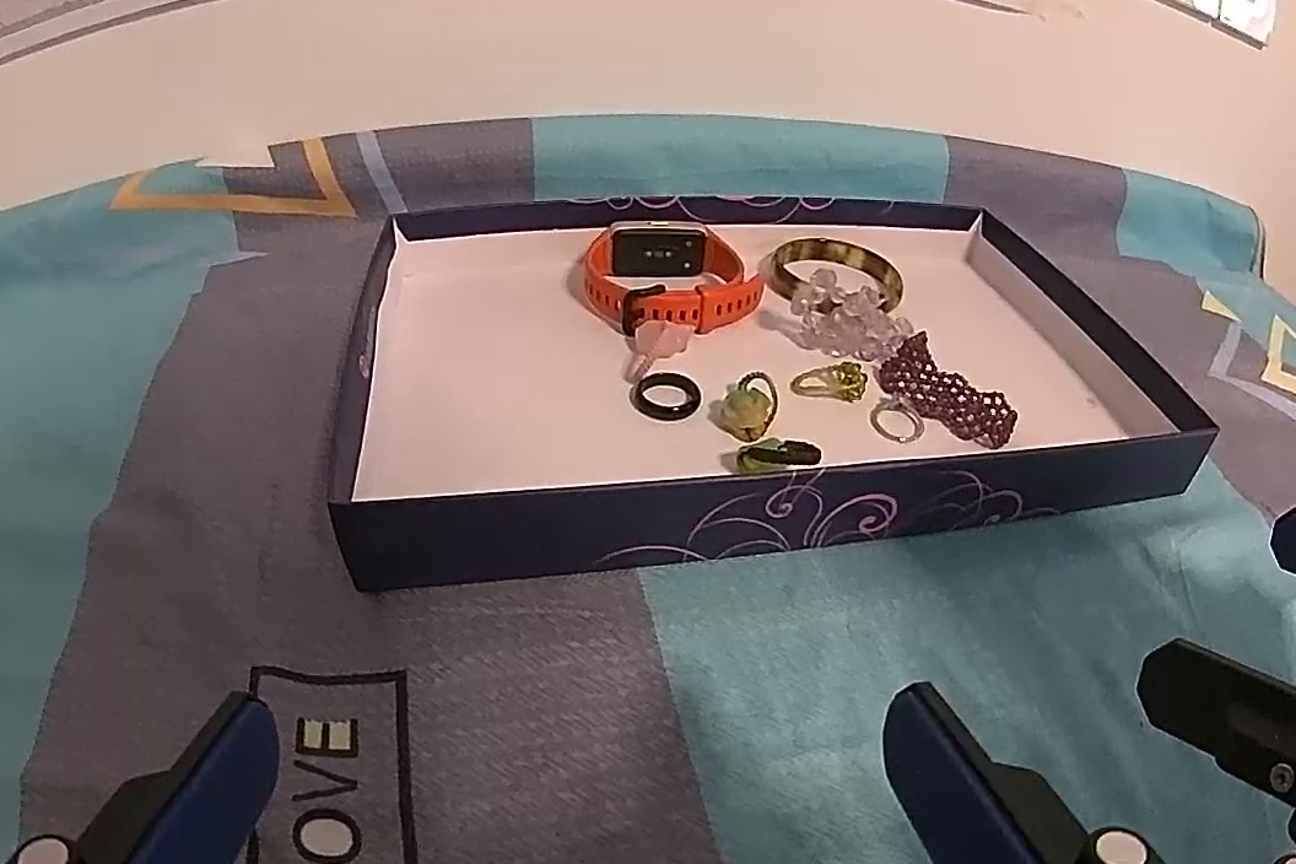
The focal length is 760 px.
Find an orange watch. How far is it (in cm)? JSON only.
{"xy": [630, 247], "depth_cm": 31.5}
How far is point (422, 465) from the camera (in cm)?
23.2
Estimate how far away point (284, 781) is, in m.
0.154
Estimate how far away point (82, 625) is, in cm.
18.3
